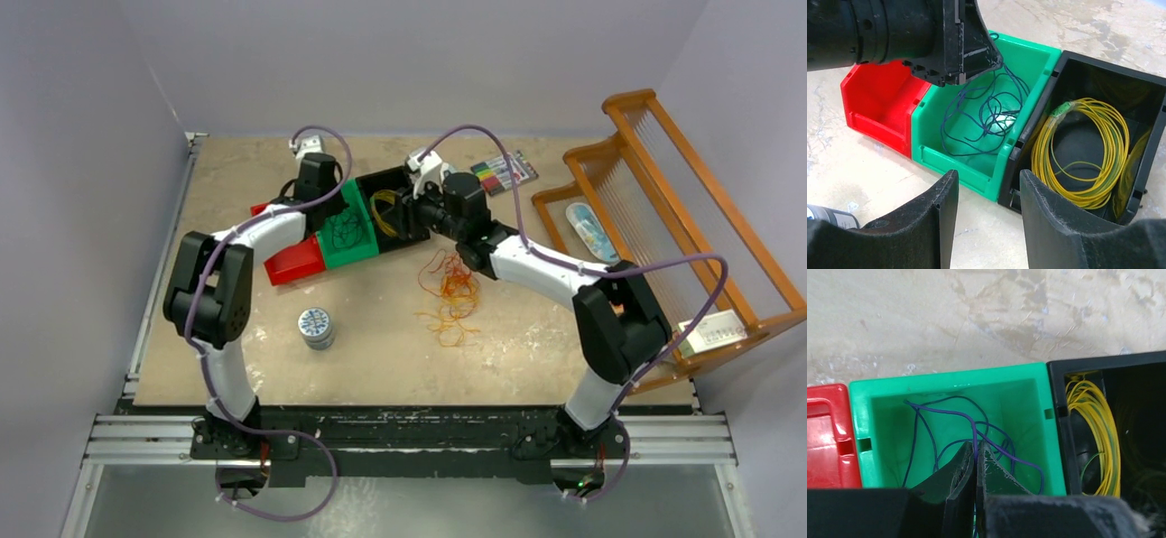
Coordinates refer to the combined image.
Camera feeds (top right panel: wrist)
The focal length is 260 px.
[request] What left-right shift would put the TCP in line with the black bin at pixel 1158,132?
A. 15.4 centimetres to the right
B. 15.4 centimetres to the left
[reply] A
